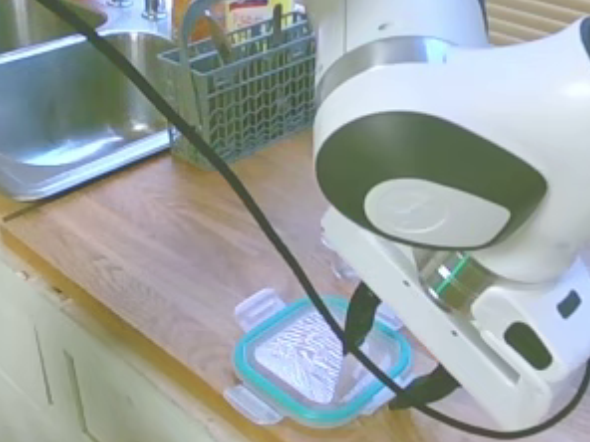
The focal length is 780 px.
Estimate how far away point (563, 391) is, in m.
0.455
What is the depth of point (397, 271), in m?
0.515
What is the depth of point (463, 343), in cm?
49.7
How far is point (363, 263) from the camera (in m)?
0.537
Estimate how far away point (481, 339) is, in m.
0.488
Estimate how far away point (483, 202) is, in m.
0.354
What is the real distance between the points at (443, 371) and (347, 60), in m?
0.258
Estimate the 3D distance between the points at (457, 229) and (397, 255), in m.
0.147
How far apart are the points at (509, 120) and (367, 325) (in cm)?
26.8
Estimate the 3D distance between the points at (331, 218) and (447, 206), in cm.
19.1
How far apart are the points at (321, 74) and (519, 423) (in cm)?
25.9
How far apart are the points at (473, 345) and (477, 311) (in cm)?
5.6
